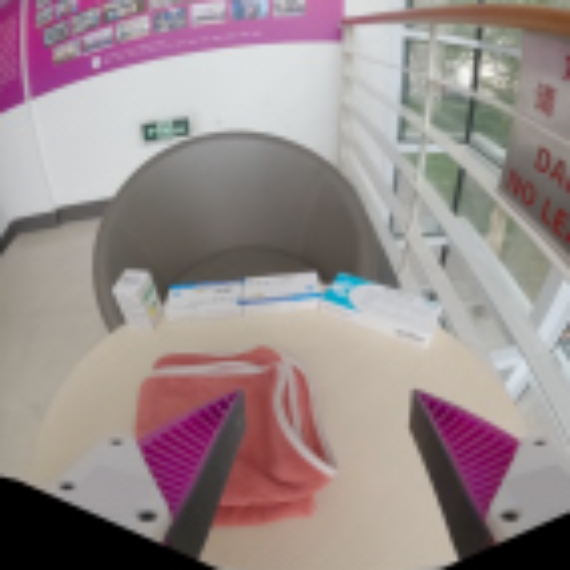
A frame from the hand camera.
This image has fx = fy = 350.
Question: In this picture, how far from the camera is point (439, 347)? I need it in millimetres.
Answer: 415 millimetres

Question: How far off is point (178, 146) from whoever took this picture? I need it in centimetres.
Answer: 99.7 centimetres

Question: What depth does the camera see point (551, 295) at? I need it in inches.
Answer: 47.8 inches

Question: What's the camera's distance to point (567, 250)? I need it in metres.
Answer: 0.368 metres

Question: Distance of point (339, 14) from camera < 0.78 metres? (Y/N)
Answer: N

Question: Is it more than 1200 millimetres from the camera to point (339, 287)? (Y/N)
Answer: N

